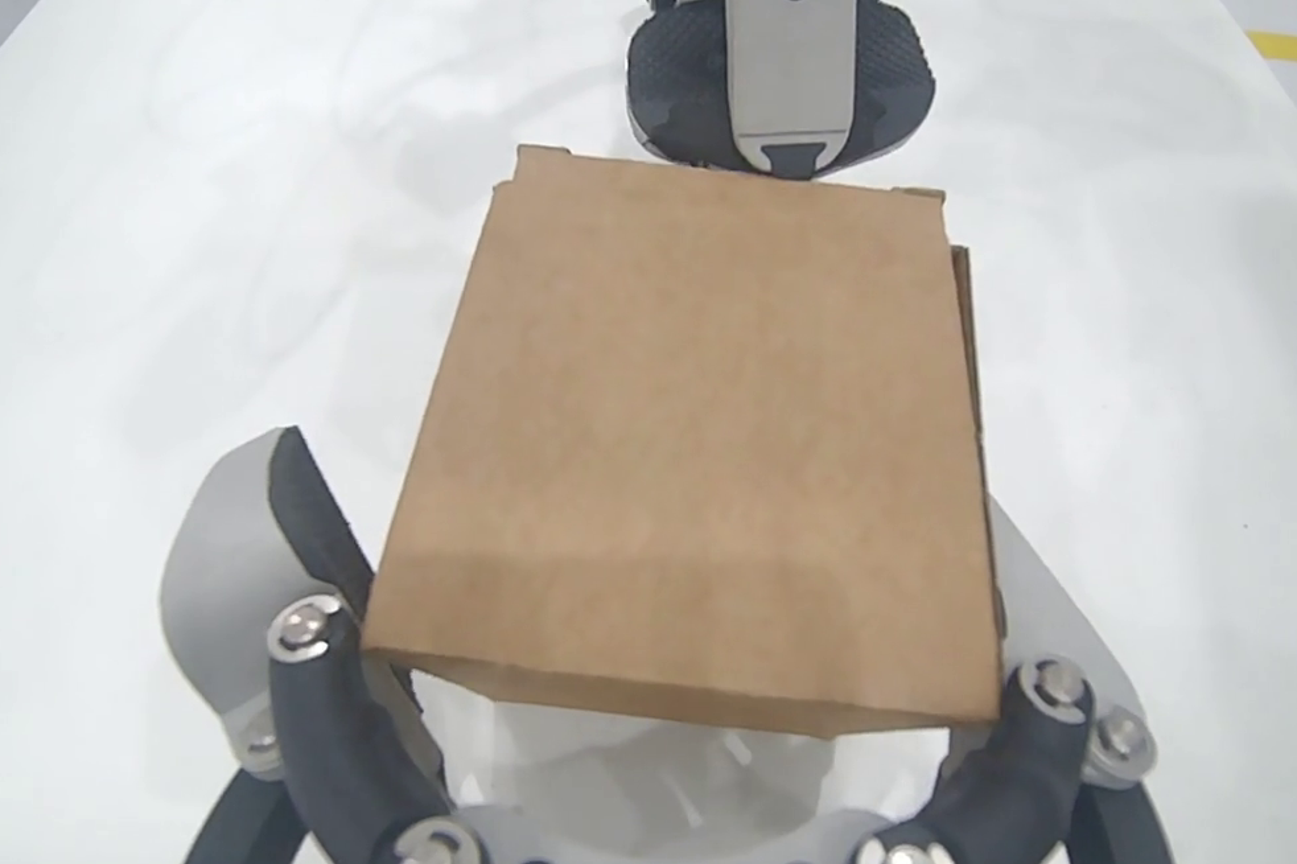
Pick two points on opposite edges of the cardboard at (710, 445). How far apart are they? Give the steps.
Physical size ≈ 8.2 cm
Endpoints: (426, 413), (982, 476)
Size in pixels = √((982 − 426)² + (476 − 413)²) = 560 px
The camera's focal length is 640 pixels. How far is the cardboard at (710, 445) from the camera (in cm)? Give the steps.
Depth = focal length × physical size ÷ size in pixels = 640 × 8.2 ÷ 560 = 9.4 cm
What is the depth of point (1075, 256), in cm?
22.0
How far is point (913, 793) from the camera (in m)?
0.142
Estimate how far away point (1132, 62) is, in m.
0.277
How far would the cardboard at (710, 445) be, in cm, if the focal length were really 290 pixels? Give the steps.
Depth = focal length × physical size ÷ size in pixels = 290 × 8.2 ÷ 560 = 4.2 cm
